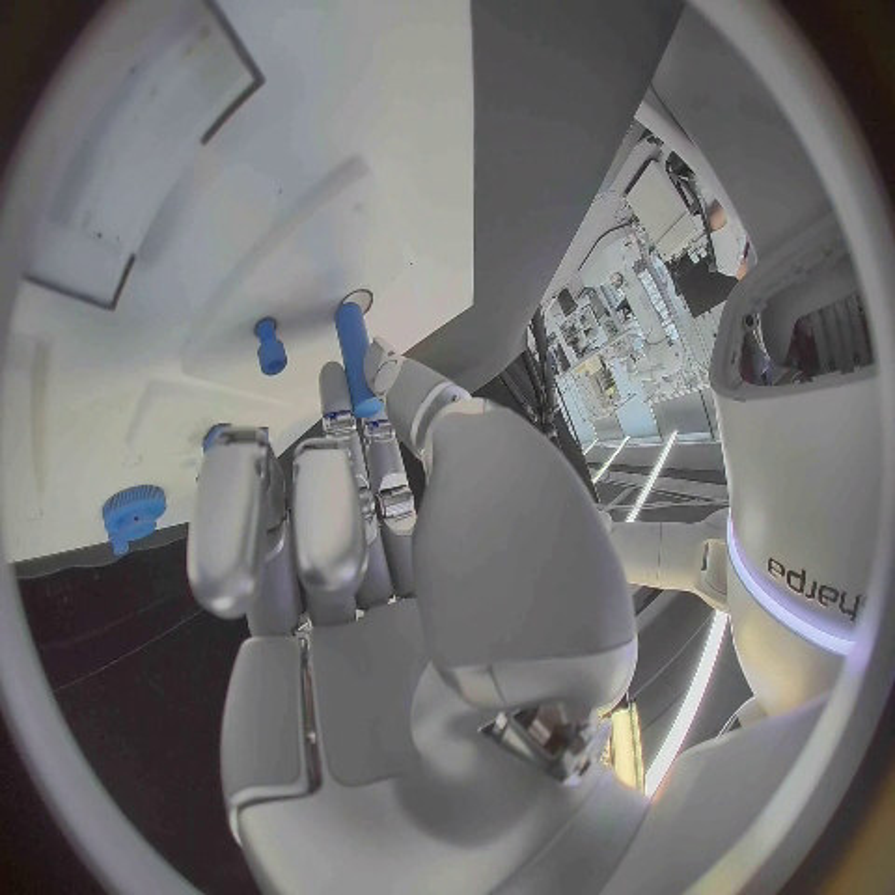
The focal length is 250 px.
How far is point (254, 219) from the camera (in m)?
0.060
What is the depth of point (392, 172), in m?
0.079
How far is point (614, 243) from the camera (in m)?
1.801
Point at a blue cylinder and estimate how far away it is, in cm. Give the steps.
Pixel: (349, 317)
Endpoints: (345, 301), (369, 416)
Apparent span = sqrt((369 - 345)^2 + (416 - 301)^2) = 117 px
Actual span: about 5.5 cm
Depth = focal length * actual span / apparent span = 250 * 5.5 / 117 = 11.8 cm
